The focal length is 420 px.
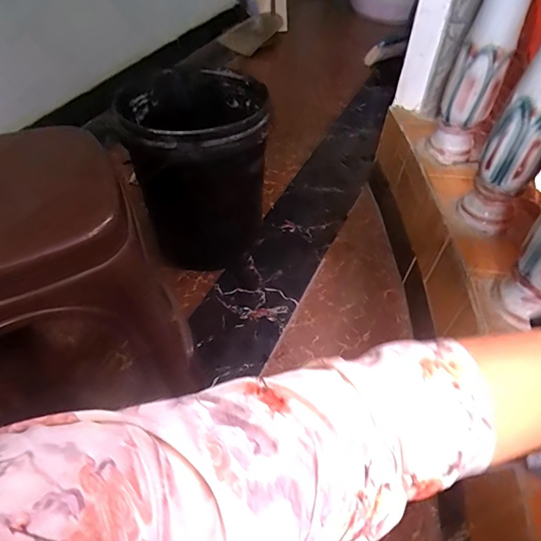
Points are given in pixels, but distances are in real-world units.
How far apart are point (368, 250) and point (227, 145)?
1.554 ft

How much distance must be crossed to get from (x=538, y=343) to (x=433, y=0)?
936mm

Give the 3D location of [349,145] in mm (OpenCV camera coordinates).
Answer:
(249, -395, 1342)

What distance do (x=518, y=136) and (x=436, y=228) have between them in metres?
0.231

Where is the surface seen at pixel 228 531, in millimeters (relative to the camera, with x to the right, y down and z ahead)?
(-17, 102, 166)

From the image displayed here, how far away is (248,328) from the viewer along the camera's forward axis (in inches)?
36.01

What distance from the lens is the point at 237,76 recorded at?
36.93 inches

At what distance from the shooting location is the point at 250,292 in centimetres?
95.9

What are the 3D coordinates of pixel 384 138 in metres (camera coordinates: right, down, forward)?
(0.299, -0.346, 1.112)

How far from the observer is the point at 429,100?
40.70 inches

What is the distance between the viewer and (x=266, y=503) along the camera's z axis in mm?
181

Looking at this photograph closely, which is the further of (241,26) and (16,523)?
(241,26)

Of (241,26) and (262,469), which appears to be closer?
(262,469)

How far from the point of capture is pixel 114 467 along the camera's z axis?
6.15 inches

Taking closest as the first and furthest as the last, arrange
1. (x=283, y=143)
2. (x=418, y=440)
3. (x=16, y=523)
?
(x=16, y=523) → (x=418, y=440) → (x=283, y=143)

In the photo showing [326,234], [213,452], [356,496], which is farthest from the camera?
[326,234]

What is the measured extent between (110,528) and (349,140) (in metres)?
1.340

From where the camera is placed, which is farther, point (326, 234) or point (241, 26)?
point (241, 26)

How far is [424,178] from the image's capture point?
0.899 m

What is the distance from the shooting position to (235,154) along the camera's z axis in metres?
0.812

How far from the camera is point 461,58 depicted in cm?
80.4

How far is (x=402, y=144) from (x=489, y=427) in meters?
0.899

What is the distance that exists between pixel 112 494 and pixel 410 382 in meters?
0.169
